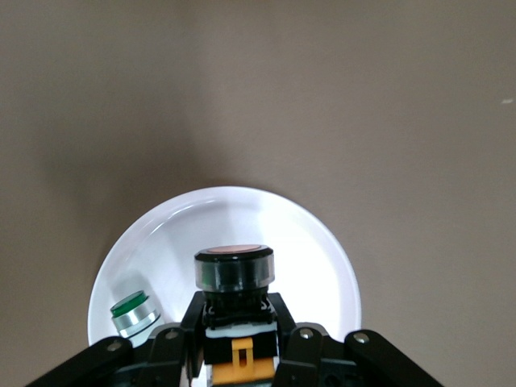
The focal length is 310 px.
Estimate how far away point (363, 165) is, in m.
0.235
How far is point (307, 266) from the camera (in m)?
0.220
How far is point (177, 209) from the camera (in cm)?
20.2
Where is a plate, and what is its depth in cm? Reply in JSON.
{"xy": [310, 241], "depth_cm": 21.9}
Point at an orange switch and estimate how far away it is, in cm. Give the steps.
Pixel: (234, 273)
Edges: (195, 268), (274, 268)
Span in pixels = 274 - 195 = 79 px
Actual span ~ 3.3 cm
Distance from the camera = focal length * actual span / span in pixels = 310 * 3.3 / 79 = 12.9 cm
